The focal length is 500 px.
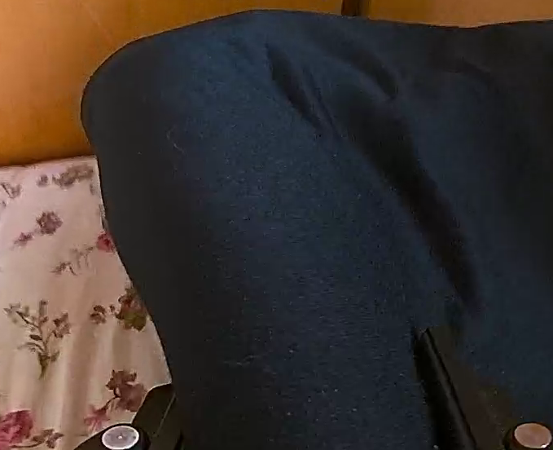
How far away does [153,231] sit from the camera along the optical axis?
0.385 feet

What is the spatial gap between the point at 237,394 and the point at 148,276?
40 millimetres

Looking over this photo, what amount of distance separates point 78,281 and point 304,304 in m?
0.149

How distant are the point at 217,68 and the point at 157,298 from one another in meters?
0.075

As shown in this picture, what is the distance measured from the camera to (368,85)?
0.546 ft

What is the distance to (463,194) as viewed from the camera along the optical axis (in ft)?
0.482

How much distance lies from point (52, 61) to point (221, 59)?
0.600ft

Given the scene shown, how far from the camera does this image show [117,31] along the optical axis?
27.8 centimetres

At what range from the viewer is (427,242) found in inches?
5.38

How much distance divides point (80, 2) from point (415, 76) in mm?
205

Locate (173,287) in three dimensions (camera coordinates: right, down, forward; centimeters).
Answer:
(-2.3, 1.4, 10.8)

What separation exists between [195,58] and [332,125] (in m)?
0.048

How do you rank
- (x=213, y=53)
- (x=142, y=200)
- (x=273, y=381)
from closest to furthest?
(x=273, y=381) → (x=142, y=200) → (x=213, y=53)

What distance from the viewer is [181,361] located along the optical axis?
98mm

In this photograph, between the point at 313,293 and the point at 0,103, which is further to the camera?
the point at 0,103

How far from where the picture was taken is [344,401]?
0.293 feet

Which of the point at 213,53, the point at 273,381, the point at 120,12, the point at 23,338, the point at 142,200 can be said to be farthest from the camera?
the point at 120,12

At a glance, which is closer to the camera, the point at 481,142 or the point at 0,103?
the point at 481,142

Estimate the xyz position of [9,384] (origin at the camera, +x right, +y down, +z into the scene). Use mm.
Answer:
(-107, 63, 172)

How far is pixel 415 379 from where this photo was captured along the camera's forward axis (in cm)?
10.0

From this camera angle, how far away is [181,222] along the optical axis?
114 millimetres

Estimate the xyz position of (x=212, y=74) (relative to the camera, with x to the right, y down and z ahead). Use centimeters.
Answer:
(-2.0, -4.5, 14.5)

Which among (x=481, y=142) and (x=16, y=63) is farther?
(x=16, y=63)
